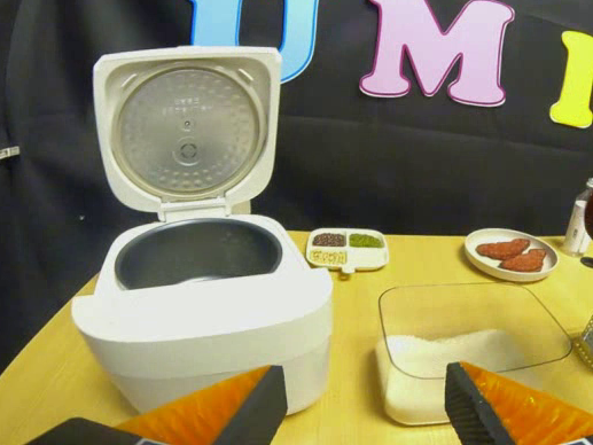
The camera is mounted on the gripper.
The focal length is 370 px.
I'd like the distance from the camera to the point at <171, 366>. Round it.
0.25 metres.
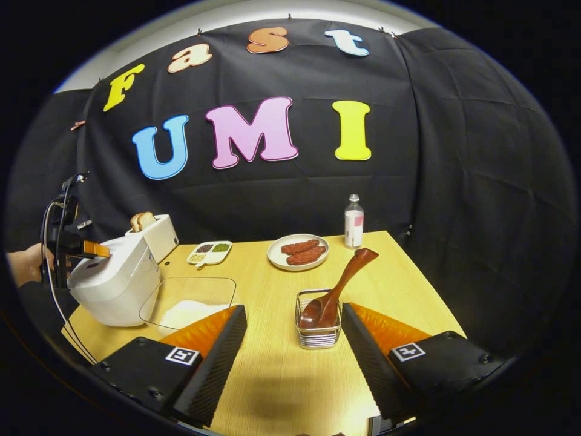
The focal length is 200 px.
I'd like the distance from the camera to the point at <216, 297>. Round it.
0.46 metres.
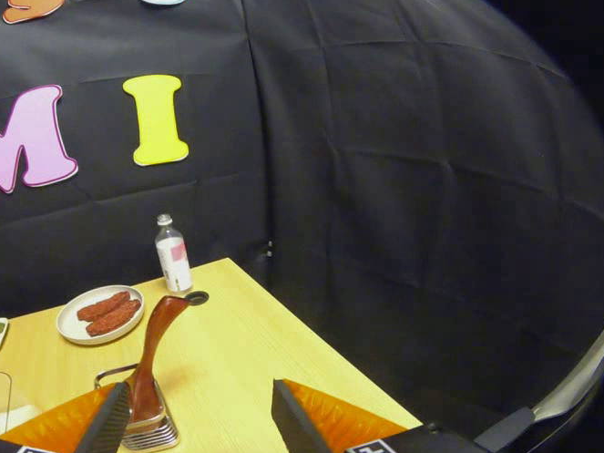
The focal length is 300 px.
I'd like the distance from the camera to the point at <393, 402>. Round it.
0.32 metres.
